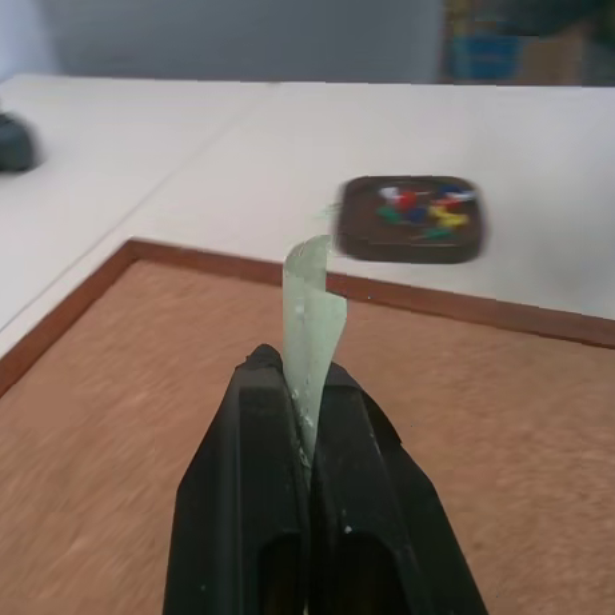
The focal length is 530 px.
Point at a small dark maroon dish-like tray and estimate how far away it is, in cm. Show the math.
Position in the image: (395, 219)
Edges: (336, 220), (483, 220)
Apparent size = 483 − 336 = 147 px
True size ≈ 8.7 cm
Depth = focal length × true size ÷ apparent size = 530 × 8.7 ÷ 147 = 31.4 cm
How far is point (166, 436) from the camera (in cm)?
21.4
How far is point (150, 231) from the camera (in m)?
0.377
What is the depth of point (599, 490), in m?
0.176
